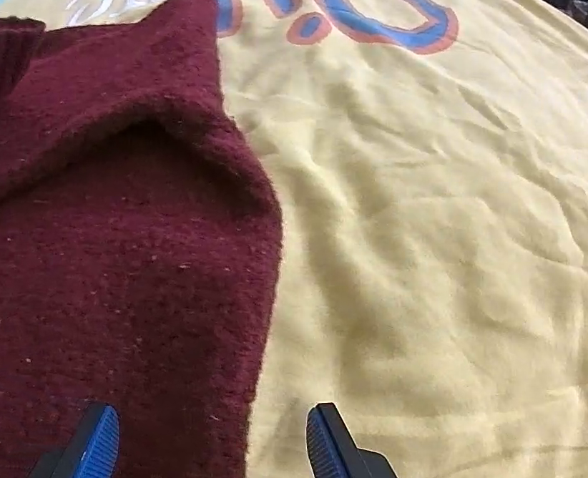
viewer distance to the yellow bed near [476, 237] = 190 millimetres
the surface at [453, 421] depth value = 145 millimetres
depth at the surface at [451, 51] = 299 millimetres
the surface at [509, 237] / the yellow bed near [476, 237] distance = 18 millimetres
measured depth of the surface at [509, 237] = 190 millimetres
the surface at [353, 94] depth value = 253 millimetres
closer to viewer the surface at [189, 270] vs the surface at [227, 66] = the surface at [189, 270]
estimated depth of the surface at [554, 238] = 190 millimetres
